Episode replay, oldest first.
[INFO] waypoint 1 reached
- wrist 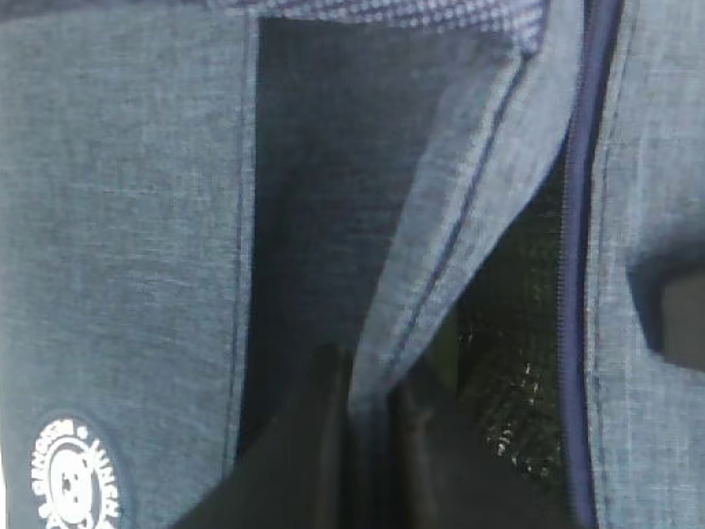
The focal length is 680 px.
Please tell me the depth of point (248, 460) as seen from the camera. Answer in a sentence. From the viewpoint of this photo, point (248, 460) is 0.084 m away.
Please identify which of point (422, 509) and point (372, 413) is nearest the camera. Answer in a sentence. Of point (422, 509) and point (372, 413), the one in front from the camera's view is point (422, 509).
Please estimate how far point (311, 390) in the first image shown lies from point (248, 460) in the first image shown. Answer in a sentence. distance from point (311, 390) in the first image shown to point (248, 460) in the first image shown is roughly 0.019 m
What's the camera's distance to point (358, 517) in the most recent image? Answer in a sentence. The range from the camera to point (358, 517) in the most recent image is 0.100 m.
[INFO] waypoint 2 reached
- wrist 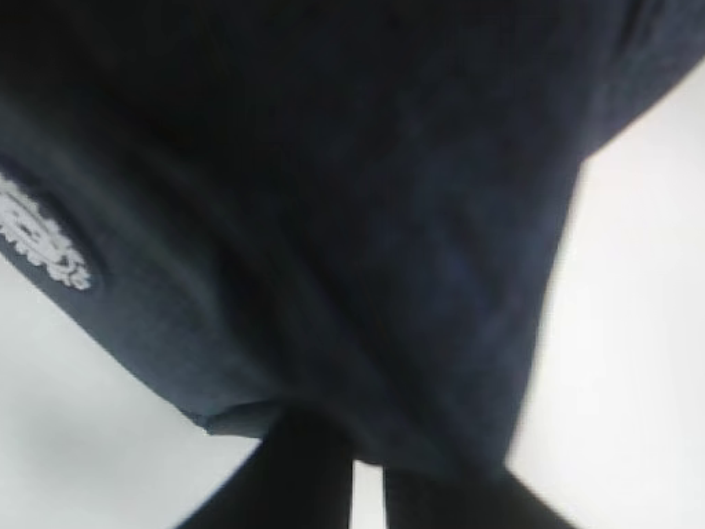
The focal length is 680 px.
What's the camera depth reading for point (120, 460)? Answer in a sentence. From the lens, point (120, 460) is about 0.195 m away.
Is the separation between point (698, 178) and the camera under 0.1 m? No.
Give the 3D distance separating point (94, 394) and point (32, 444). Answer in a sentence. Between point (94, 394) and point (32, 444), the distance is 0.019 m.
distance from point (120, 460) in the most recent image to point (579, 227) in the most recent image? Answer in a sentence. Point (120, 460) in the most recent image and point (579, 227) in the most recent image are 0.165 m apart.
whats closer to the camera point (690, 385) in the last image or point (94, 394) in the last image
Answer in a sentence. Between point (690, 385) in the last image and point (94, 394) in the last image, the one closer to the camera is point (94, 394) in the last image.
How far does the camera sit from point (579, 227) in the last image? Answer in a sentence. Measured from the camera, point (579, 227) in the last image is 0.238 m away.
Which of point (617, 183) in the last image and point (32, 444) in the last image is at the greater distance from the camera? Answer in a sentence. Comparing point (617, 183) in the last image with point (32, 444) in the last image, the object at greater depth is point (617, 183) in the last image.
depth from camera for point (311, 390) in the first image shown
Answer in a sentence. The estimated depth of point (311, 390) in the first image shown from the camera is 0.101 m.
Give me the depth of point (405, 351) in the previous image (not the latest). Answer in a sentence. From the lens, point (405, 351) in the previous image (not the latest) is about 0.097 m away.
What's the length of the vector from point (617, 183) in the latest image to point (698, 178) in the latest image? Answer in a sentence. The distance of point (617, 183) in the latest image from point (698, 178) in the latest image is about 0.036 m.
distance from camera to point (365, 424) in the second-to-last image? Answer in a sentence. Seen from the camera, point (365, 424) in the second-to-last image lies at a depth of 0.100 m.
